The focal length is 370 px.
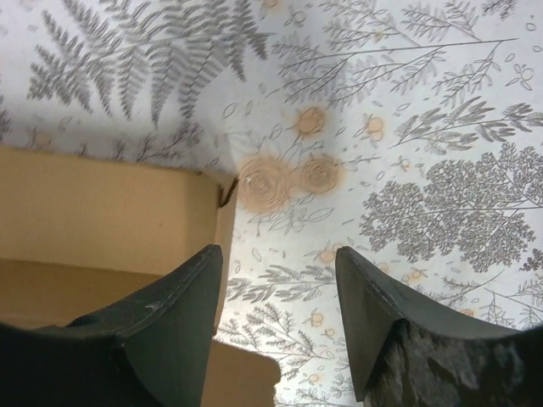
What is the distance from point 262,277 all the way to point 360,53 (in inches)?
7.11

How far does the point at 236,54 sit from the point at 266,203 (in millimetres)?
104

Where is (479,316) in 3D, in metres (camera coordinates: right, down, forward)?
(0.185, 0.101, 0.318)

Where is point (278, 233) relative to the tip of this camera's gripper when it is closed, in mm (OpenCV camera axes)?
(3, 3, 134)

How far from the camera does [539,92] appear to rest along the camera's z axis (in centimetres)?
24.8

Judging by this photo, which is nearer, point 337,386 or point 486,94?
point 486,94

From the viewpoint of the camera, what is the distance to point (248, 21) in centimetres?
22.9

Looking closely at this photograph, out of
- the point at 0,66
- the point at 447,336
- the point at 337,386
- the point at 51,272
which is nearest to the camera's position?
the point at 447,336

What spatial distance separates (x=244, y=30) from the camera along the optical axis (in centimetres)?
23.1

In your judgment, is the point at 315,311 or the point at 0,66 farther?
the point at 315,311

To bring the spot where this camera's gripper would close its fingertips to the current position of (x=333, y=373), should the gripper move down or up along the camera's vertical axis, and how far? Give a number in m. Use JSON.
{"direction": "down", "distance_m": 0.139}

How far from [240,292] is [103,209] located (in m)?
0.124

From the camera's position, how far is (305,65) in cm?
23.9

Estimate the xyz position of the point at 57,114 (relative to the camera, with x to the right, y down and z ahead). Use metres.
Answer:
(-0.143, -0.059, 0.247)

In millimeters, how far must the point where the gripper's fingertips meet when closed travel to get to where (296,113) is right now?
130

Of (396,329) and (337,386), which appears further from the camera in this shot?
(337,386)

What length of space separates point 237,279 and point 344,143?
0.136m

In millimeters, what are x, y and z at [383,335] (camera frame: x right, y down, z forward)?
(25, 29, 81)

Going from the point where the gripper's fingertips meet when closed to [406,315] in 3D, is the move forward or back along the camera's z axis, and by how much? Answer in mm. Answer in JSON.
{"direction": "back", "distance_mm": 72}

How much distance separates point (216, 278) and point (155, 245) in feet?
0.526

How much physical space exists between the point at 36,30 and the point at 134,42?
0.193ft

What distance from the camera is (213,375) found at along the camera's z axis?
22.5 cm

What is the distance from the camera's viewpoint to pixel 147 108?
24.7 centimetres

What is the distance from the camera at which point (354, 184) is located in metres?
0.270

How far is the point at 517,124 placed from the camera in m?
0.256

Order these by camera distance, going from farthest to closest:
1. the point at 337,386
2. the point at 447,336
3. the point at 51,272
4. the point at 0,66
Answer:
1. the point at 337,386
2. the point at 51,272
3. the point at 0,66
4. the point at 447,336

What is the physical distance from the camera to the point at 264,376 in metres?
0.230
